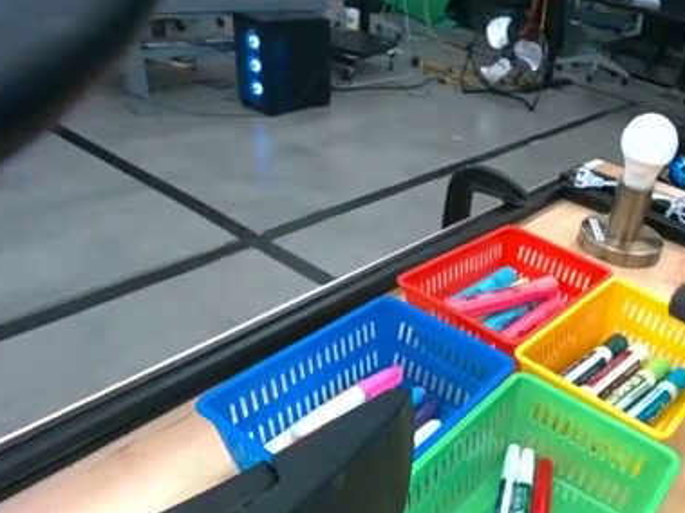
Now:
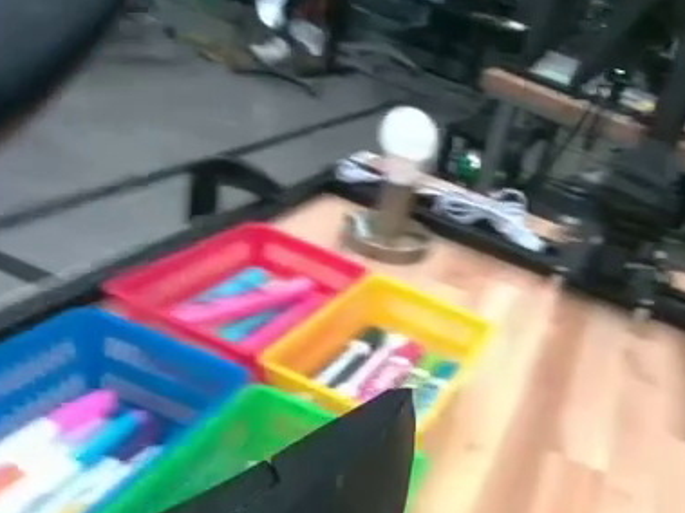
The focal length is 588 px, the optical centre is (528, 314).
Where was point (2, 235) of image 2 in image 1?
[291, 238]
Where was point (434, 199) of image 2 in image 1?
[665, 204]
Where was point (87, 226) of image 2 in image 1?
[347, 230]
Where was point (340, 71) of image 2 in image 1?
[556, 84]
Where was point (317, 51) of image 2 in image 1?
[536, 67]
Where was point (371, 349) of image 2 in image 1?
[610, 350]
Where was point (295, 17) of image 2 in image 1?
[518, 37]
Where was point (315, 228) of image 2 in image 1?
[556, 232]
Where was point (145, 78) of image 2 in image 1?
[394, 102]
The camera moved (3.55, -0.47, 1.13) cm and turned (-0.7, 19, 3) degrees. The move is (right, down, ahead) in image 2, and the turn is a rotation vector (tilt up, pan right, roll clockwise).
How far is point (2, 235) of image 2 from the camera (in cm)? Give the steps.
Match in image 1: (291, 238)
Lens distortion: too large to triangulate
Depth by eye ≈ 185.5 cm
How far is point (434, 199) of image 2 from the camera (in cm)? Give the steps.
Match in image 1: (665, 204)
Lens distortion: small
Corrected for the turn = (665, 204) rotated by (0.7, -19, -3) degrees = (462, 197)
Parallax in x = 462 − 434 = 28 px
Pixels from centre = 462 − 528 = -66 px
Depth = (focal length × move right − pixels from centre × move ahead) / parallax = (588 × 3.55 − (-66) × 1.13) / 28 = (2087.4 − (-74.58)) / 28 = 2161.98 / 28 = 77.2 cm
